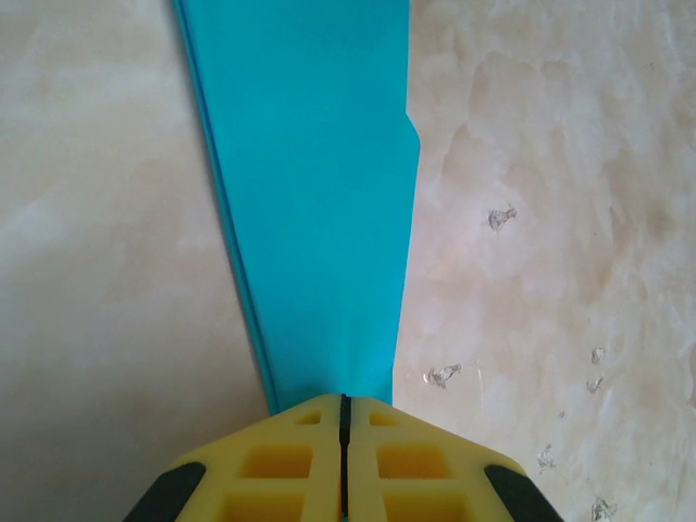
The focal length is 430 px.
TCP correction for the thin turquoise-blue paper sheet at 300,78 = left: 0.4 in, up: 2.7 in
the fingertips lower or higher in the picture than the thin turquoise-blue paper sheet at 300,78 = lower
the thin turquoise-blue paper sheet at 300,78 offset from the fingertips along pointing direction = 1.4 in
